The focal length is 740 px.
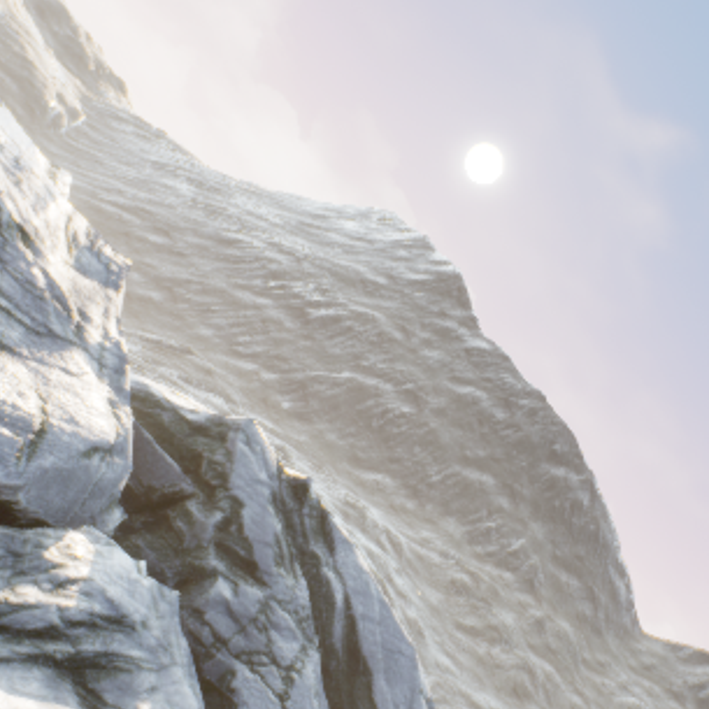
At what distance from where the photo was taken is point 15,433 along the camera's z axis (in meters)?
14.9

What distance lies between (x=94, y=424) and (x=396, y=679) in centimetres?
1335

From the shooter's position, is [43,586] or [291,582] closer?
[43,586]

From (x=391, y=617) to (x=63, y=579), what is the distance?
13.2 m

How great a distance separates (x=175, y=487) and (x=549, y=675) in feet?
213

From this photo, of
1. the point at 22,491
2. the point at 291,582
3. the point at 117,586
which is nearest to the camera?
the point at 22,491

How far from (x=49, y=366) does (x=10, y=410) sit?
6.98ft

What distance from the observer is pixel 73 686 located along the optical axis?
13928 millimetres

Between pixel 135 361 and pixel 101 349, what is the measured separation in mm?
48456

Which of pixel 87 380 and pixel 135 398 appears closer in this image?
pixel 87 380

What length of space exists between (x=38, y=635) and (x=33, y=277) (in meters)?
7.86

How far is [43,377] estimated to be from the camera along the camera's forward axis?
1672 centimetres

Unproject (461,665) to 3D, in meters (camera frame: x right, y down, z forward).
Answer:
(9.10, 26.05, 60.13)

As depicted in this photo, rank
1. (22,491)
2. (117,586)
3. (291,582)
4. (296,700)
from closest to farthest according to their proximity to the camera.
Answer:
(22,491)
(117,586)
(296,700)
(291,582)

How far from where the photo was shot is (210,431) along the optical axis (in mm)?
24591

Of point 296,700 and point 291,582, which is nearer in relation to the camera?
point 296,700

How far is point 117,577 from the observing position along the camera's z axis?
54.2ft

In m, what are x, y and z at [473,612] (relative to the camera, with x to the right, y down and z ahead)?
(11.92, 25.56, 71.19)

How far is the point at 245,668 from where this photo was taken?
62.5 feet

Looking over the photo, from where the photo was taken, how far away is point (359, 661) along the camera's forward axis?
23.2 m

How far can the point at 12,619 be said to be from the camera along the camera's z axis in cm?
1376

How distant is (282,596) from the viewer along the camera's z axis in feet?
71.3

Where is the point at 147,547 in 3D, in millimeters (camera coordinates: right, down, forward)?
(-5440, 5337, 21286)
